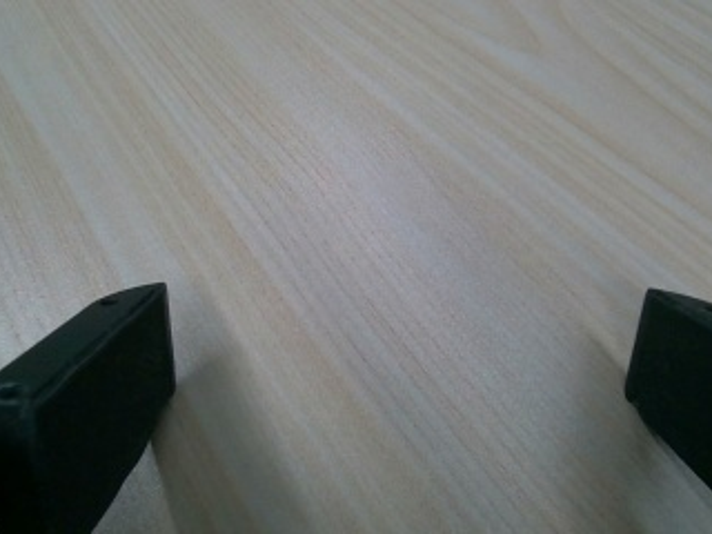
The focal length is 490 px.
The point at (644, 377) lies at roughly 0.09 meters from the camera.
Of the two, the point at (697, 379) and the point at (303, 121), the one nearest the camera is the point at (697, 379).
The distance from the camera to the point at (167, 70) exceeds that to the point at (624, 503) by 0.05 meters.
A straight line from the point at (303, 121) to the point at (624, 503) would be 0.11 meters long.
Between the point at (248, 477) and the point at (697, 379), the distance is 0.08 meters.
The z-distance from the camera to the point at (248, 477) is 0.09 meters.
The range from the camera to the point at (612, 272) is 0.11 meters.
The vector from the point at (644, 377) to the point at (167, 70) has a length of 0.14 meters.
